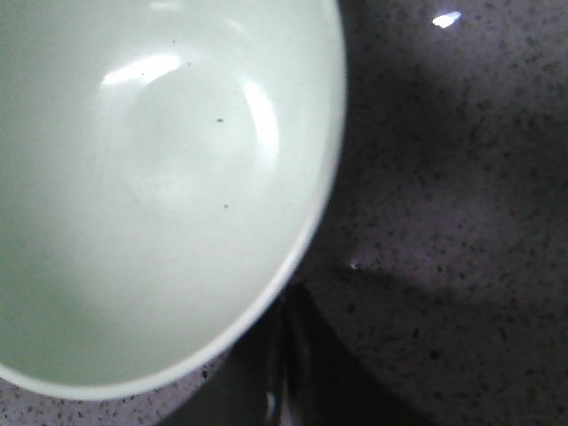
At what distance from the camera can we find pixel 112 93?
0.158m

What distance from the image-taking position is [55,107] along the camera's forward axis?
15.3 centimetres

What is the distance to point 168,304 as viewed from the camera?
0.419 feet

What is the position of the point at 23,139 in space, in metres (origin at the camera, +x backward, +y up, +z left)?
(-0.148, 0.021, 0.087)

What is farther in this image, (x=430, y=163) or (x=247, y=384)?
(x=430, y=163)

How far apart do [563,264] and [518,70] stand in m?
0.055

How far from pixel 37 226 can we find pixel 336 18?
116 millimetres

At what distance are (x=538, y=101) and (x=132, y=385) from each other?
0.127m

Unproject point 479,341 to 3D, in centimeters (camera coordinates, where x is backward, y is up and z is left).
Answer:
(-12.5, -3.9, -5.6)

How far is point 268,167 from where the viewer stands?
14.2 centimetres

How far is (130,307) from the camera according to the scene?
5.12 inches

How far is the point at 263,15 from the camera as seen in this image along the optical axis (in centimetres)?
12.7

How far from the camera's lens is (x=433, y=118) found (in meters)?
0.131

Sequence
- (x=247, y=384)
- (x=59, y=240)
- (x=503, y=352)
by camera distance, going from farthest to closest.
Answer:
(x=59, y=240), (x=503, y=352), (x=247, y=384)

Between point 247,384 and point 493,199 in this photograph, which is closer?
point 247,384

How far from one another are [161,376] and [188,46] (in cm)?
10.8

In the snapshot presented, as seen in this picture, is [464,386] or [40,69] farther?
[40,69]

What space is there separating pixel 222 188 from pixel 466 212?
0.252ft

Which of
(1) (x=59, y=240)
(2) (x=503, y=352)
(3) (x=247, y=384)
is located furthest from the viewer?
(1) (x=59, y=240)

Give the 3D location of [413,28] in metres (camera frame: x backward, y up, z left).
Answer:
(-0.135, 0.053, -0.040)

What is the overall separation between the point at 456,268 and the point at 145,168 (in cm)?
10.8

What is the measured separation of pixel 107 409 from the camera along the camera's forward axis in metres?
0.161

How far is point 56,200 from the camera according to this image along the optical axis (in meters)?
0.150
